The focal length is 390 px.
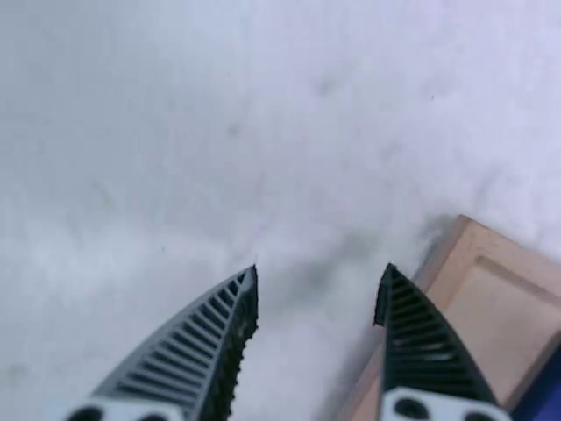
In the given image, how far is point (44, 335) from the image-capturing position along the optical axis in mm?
135

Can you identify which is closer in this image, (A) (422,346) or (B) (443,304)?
(A) (422,346)

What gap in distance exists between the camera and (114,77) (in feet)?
0.393

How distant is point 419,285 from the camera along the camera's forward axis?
13.5 cm

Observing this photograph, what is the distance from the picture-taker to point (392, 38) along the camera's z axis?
0.123 metres

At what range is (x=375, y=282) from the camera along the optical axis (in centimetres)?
13.8

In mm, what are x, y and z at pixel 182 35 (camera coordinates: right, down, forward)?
(-29, -53, 119)

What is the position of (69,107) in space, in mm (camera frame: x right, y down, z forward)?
(-64, -32, 121)

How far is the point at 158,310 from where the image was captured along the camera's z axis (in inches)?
5.33

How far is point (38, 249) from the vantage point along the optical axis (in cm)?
12.9

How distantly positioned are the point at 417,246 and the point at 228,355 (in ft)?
0.254

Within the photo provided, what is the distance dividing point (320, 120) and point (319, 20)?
0.096ft

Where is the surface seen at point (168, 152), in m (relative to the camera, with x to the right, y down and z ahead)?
(-0.035, -0.019, 0.125)

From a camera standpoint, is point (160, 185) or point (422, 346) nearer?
point (422, 346)

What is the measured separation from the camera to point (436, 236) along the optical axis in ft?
0.448

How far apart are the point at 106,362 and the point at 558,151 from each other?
17.0 cm

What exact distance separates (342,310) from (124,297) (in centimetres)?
7.5

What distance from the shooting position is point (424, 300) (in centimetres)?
10.3

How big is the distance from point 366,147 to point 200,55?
0.059 metres
